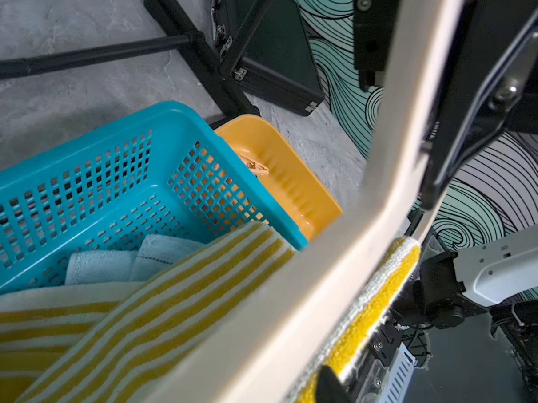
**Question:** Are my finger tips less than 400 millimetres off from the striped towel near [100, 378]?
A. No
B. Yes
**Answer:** B. Yes

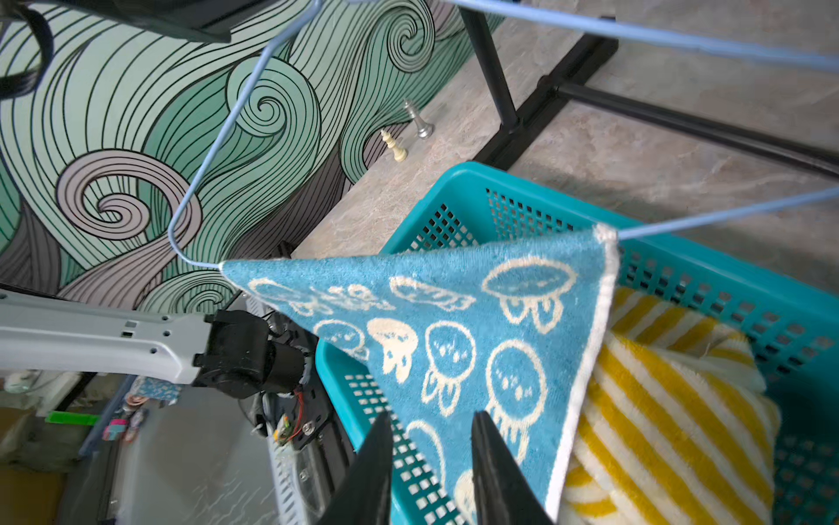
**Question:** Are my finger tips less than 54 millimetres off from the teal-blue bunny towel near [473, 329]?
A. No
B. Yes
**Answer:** A. No

